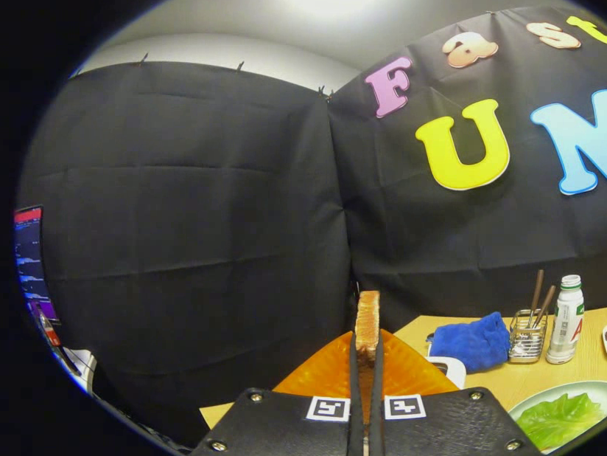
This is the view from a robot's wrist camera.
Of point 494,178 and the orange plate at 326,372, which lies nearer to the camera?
The orange plate at 326,372
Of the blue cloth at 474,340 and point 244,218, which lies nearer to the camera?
The blue cloth at 474,340
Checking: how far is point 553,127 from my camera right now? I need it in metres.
About 0.302 metres
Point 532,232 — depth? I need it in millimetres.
About 405 millimetres
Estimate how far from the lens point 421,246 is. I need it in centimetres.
About 73.6 centimetres
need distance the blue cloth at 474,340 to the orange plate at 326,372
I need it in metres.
About 0.436 metres
